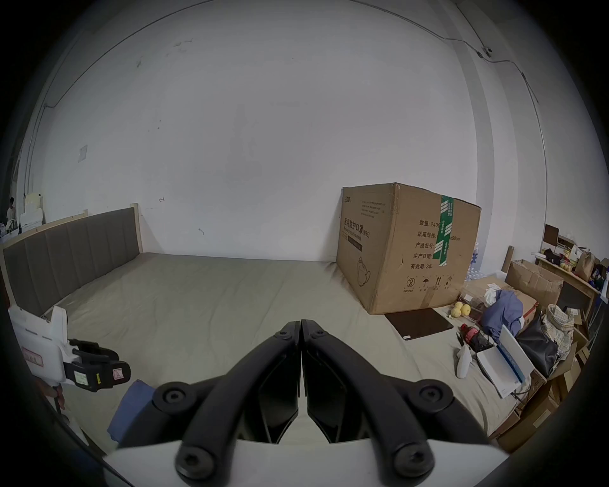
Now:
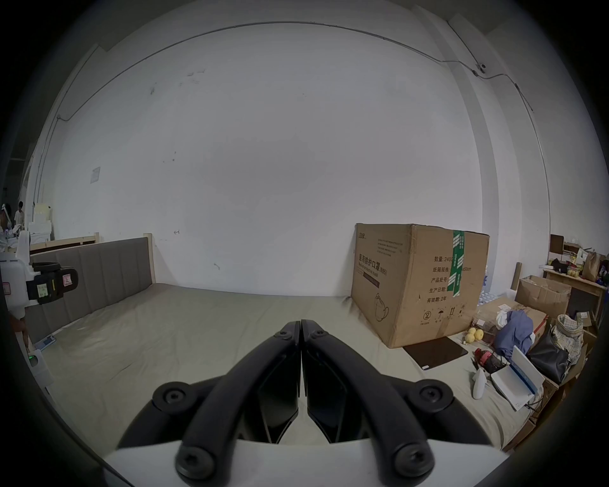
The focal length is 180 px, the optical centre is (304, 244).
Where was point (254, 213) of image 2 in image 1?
[237, 176]
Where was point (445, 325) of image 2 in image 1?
[430, 295]
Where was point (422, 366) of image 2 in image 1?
[403, 336]
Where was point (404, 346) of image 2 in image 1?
[386, 314]
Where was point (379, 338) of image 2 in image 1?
[361, 304]
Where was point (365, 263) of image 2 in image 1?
[349, 226]
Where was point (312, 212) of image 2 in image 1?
[297, 174]
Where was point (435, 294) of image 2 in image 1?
[419, 260]
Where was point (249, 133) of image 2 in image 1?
[234, 97]
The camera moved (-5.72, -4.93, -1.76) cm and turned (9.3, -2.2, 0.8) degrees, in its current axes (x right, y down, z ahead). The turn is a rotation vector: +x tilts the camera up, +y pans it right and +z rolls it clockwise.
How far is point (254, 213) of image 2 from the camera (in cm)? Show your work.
Match in image 1: (237, 176)
Lens distortion: too large to triangulate
Depth by eye ≈ 109.9 cm
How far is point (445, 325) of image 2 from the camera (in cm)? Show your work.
Match in image 1: (430, 295)
Lens distortion: too large to triangulate
Depth by eye ≈ 59.1 cm
